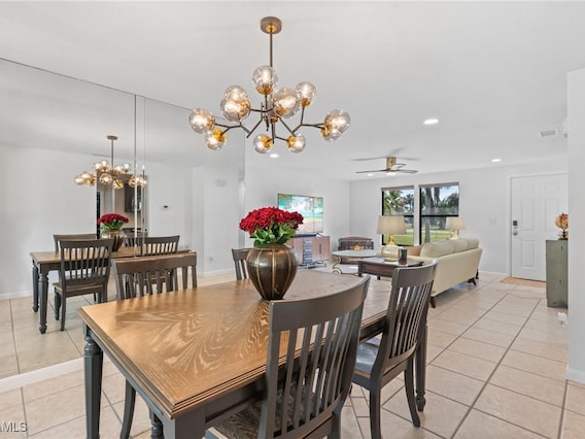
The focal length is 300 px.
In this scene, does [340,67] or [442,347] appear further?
[442,347]

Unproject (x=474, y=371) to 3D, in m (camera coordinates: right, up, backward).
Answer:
(1.40, -1.17, -2.38)

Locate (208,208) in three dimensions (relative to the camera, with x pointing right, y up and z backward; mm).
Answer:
(-1011, 131, -3622)

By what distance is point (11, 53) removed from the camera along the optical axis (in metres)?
1.98

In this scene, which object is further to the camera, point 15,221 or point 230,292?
point 15,221

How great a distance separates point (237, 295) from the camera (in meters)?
1.73

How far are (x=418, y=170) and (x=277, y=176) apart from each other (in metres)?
3.18

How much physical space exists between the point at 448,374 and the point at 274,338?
2.10 metres

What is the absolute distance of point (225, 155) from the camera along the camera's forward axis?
3.77 meters

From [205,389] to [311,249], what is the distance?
21.8ft

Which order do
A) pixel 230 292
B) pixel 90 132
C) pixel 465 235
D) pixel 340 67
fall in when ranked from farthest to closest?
pixel 465 235 → pixel 90 132 → pixel 340 67 → pixel 230 292

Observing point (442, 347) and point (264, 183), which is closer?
point (442, 347)

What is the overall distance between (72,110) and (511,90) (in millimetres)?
3766

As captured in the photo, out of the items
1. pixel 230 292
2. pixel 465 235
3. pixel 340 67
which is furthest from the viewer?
pixel 465 235

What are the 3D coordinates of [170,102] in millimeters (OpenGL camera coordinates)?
(-1173, 1121, -2883)

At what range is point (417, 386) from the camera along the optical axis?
1865 millimetres

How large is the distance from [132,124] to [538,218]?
6.94 m

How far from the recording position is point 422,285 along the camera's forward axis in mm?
1539

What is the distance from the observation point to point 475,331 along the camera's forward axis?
3215mm

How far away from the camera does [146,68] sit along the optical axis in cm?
219

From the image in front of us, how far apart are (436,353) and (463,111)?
238 centimetres

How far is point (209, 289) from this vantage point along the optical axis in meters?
1.87

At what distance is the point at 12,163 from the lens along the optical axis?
232 centimetres
